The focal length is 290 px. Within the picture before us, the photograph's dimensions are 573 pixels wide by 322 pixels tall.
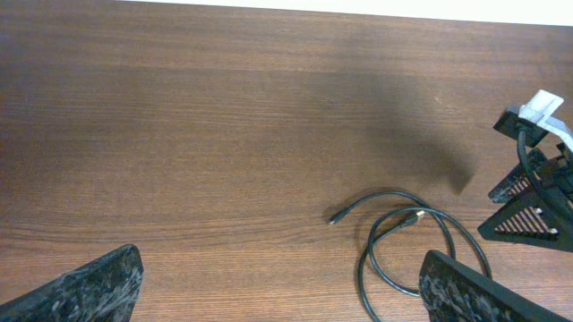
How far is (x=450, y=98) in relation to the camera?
0.491m

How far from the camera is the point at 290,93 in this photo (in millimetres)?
461

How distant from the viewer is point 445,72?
1.691 feet

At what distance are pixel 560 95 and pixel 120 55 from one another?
76.4cm

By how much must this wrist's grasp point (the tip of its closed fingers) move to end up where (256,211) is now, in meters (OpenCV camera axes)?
(-0.039, 0.031, 0.282)

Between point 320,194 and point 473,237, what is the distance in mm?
214

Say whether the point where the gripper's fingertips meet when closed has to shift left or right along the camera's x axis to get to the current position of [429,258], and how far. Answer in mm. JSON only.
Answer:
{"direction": "right", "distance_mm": 47}

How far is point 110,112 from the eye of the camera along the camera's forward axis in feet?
1.362

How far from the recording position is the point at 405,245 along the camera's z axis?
379 mm

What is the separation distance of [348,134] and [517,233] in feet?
0.771

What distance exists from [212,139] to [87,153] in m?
0.165

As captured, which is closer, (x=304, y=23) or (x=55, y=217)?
(x=55, y=217)

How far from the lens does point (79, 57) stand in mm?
449

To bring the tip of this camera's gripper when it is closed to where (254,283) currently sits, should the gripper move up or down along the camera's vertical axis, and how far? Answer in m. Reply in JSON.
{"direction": "down", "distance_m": 0.110}

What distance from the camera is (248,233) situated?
0.365 metres

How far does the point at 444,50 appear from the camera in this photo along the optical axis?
1.765ft

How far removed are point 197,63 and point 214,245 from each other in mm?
291

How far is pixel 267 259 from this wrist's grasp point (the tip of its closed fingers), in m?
0.274

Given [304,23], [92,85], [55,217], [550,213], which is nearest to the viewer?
[550,213]

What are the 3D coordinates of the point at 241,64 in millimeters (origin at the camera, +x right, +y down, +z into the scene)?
(-75, -158, 475)

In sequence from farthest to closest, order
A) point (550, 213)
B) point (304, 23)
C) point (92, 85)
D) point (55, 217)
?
point (304, 23), point (92, 85), point (55, 217), point (550, 213)

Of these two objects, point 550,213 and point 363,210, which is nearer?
point 550,213

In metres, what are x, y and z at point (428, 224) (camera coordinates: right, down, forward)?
(0.192, 0.087, 0.394)

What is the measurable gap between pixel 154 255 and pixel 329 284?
211 millimetres

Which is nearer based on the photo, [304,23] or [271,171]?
[271,171]

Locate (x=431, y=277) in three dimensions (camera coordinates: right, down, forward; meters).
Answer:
(0.045, 0.036, 0.090)

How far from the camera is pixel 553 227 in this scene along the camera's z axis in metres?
0.260
